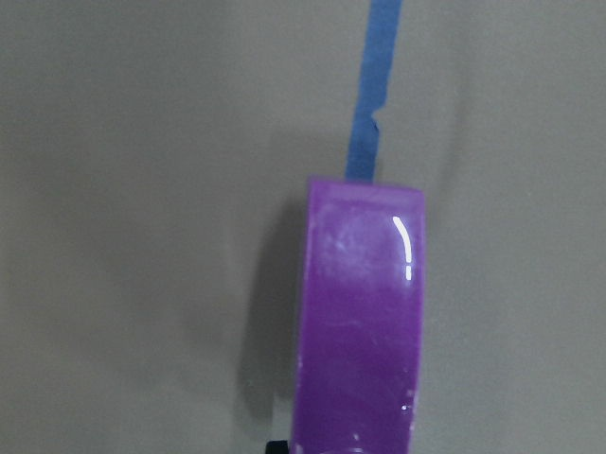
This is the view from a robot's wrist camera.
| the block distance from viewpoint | 11.6 cm |
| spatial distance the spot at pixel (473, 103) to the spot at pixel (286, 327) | 9.9 cm |
